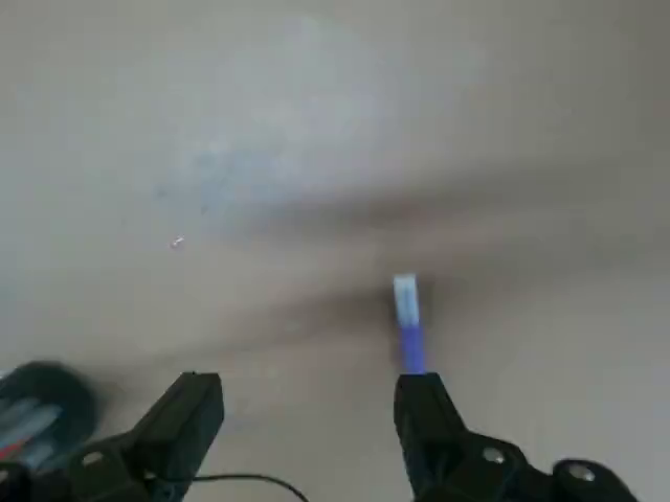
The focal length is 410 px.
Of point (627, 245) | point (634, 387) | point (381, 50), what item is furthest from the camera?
point (634, 387)

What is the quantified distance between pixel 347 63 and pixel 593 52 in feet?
0.535

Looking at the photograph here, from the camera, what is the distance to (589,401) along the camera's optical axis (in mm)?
322

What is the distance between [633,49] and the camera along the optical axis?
0.265m

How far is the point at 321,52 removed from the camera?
268mm

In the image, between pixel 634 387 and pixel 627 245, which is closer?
pixel 627 245

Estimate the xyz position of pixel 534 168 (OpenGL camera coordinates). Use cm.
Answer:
(13.8, 6.1, -28.3)

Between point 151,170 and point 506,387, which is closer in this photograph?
point 151,170

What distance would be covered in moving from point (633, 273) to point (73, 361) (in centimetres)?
43.7

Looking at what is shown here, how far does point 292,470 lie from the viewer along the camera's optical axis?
1.113 feet

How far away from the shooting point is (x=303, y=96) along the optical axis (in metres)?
0.274

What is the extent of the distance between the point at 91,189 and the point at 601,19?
0.366 m

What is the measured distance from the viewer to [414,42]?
0.873 ft

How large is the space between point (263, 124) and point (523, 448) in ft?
1.078

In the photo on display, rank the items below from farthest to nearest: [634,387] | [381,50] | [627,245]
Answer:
[634,387], [627,245], [381,50]

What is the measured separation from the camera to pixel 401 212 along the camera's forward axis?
29.1cm

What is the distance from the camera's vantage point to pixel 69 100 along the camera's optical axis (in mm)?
277

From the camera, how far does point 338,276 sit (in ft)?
0.990

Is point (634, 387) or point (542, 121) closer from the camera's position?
point (542, 121)

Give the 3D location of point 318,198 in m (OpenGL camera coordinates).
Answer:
(-0.014, 0.041, -0.289)

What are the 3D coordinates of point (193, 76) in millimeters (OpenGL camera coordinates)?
(-98, 121, -273)

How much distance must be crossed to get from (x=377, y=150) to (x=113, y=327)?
9.53 inches

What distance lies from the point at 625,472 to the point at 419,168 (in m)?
0.308
